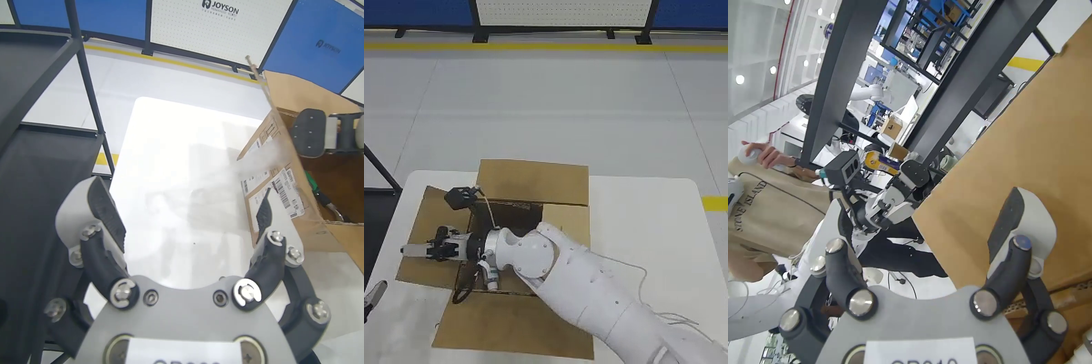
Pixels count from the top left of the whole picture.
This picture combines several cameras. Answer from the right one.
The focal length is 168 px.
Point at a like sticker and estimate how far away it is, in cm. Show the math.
Position in the image: (921, 351)
Endpoints: (865, 350), (975, 350)
Apparent size = 975 − 865 = 110 px
Physical size ≈ 3.1 cm
Depth = focal length × physical size / apparent size = 168 × 3.1 / 110 = 4.7 cm
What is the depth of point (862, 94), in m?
1.13
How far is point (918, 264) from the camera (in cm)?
81.4
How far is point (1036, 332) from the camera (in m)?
0.06
